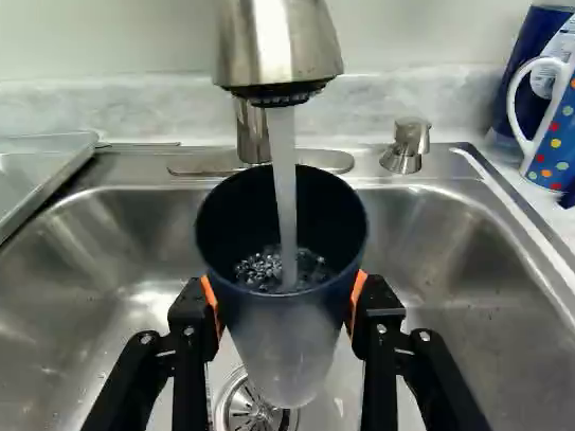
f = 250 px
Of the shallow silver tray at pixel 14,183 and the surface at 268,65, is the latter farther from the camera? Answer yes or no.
No
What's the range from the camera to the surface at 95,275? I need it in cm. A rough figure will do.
37
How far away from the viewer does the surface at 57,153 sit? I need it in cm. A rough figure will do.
39
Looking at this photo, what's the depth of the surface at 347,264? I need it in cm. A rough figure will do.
15
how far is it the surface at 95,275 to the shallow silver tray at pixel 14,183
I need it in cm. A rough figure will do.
17
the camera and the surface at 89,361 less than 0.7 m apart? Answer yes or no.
Yes
